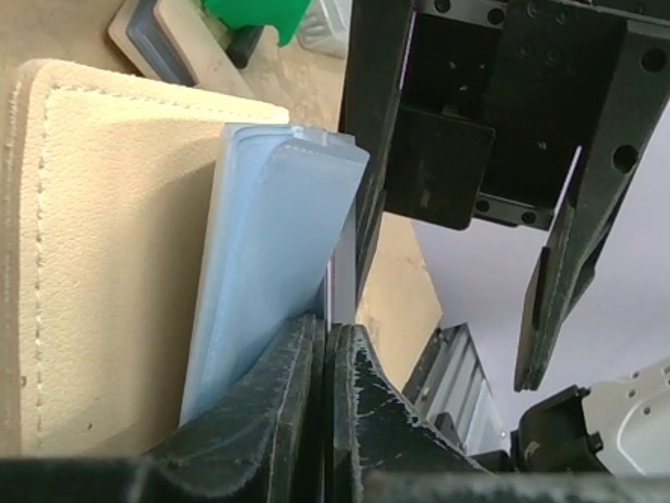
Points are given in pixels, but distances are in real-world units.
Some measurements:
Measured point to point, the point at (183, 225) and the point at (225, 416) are 1.5 in apart.
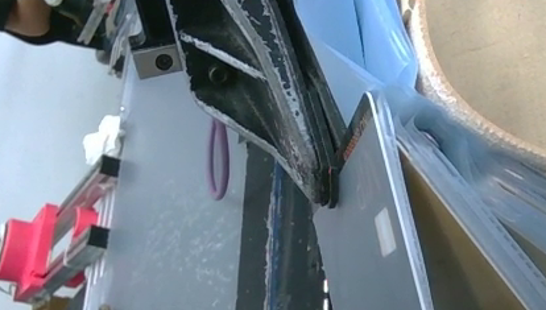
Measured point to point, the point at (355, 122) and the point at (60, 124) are 119.9 in apart.
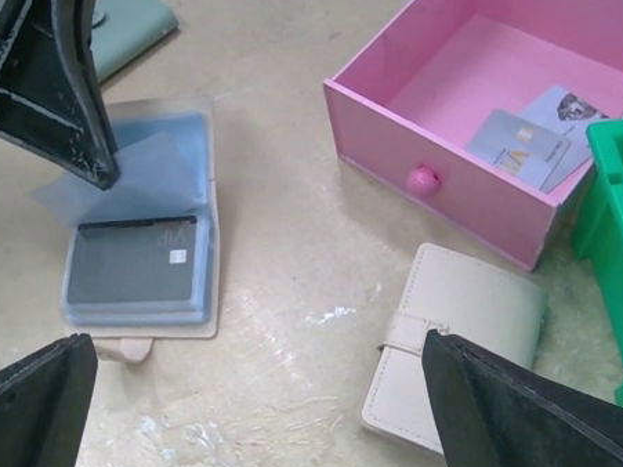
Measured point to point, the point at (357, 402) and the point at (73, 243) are 8.4 in apart.
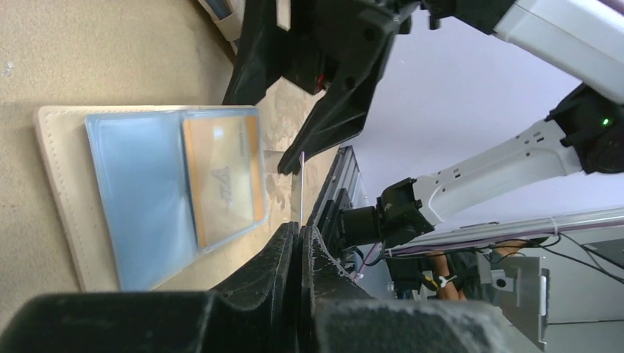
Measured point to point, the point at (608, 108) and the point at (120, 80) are 17.9 in apart.
